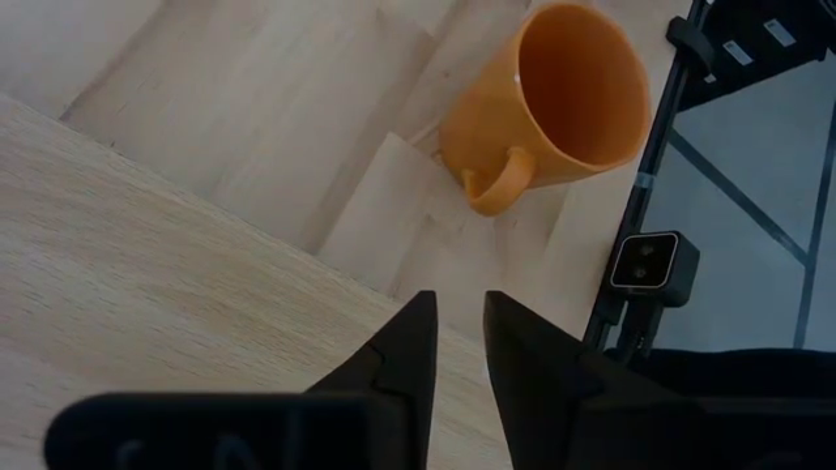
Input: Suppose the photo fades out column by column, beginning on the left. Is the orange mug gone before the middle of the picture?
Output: no
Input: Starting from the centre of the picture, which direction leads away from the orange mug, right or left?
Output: left
